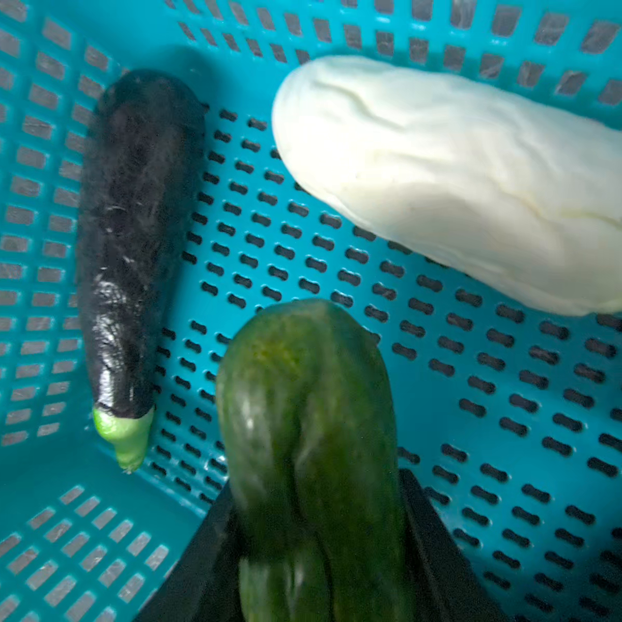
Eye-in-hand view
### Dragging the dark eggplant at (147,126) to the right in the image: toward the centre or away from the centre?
Toward the centre

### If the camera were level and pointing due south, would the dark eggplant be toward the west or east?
East

